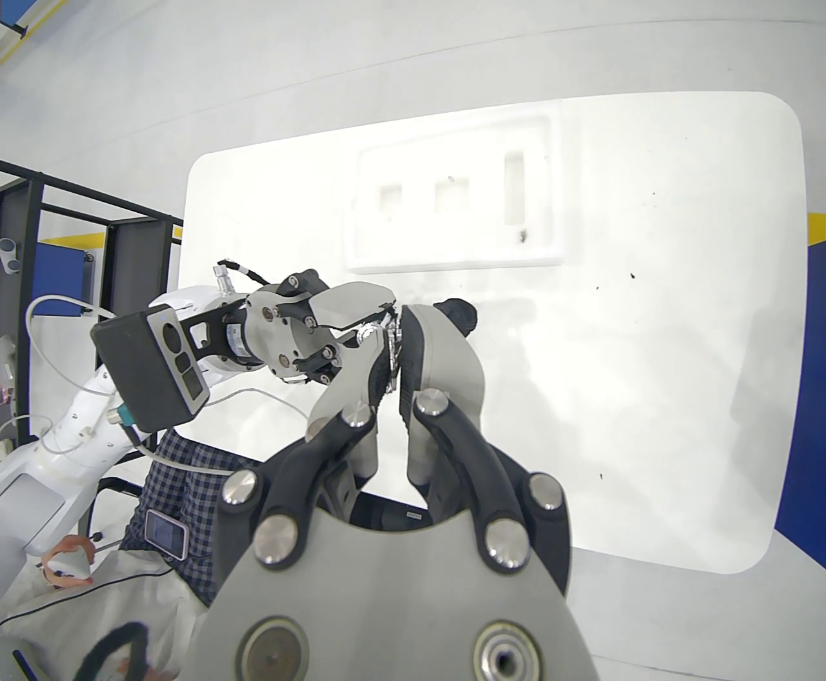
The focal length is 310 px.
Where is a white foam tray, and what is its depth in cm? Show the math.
Pixel: (452, 258)
Opposite edges: (350, 193), (562, 183)
Size in the image = sqrt((562 - 350)^2 + (193 - 183)^2) = 212 px
Actual size ≈ 30.1 cm
Depth = focal length * actual size / size in the image = 310 * 30.1 / 212 = 44.0 cm
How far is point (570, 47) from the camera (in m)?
0.93
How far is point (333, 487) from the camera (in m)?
0.08
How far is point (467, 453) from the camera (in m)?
0.07
